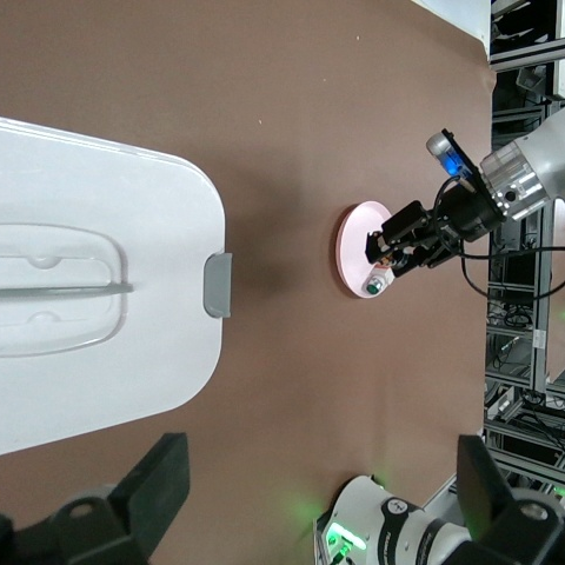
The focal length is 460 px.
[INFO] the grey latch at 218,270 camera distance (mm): 445
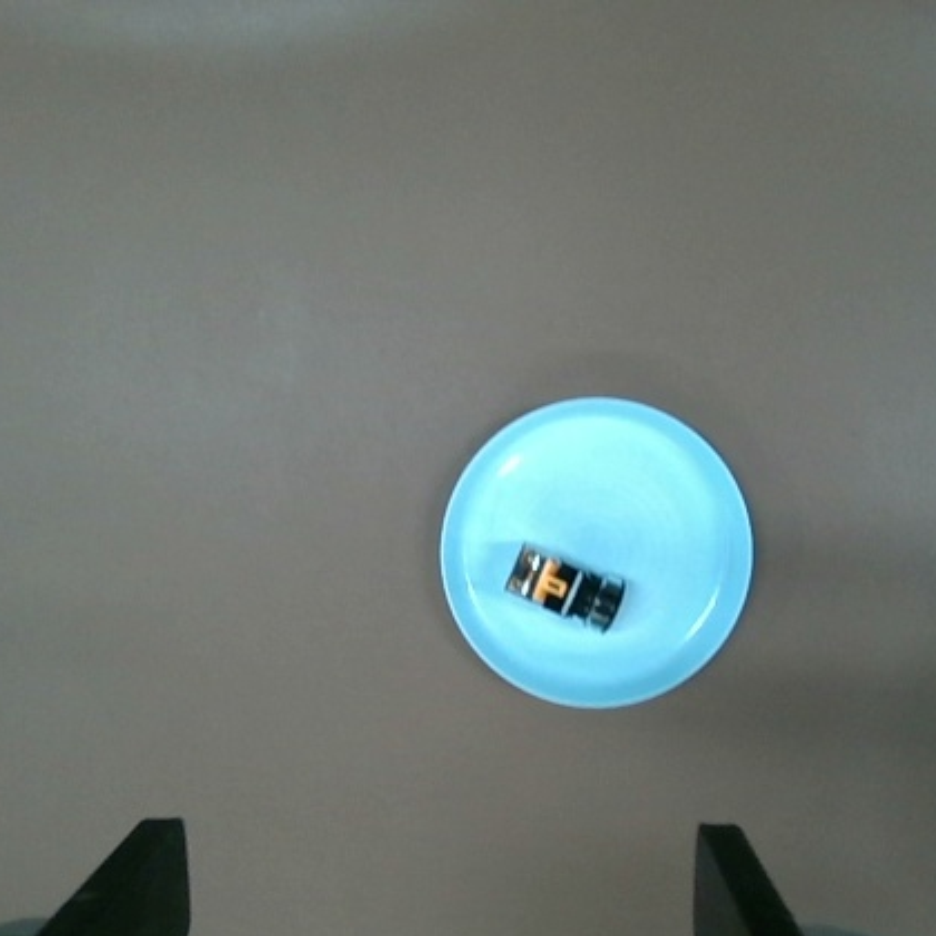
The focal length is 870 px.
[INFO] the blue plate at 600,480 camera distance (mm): 530
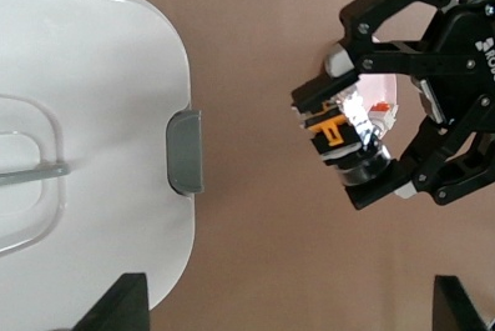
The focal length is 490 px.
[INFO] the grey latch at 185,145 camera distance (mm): 364
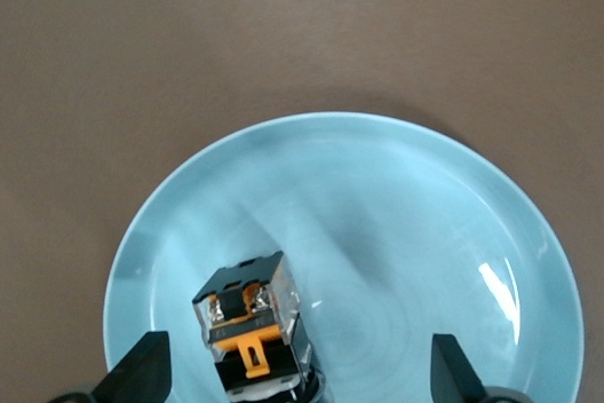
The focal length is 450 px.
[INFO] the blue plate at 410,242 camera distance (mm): 178
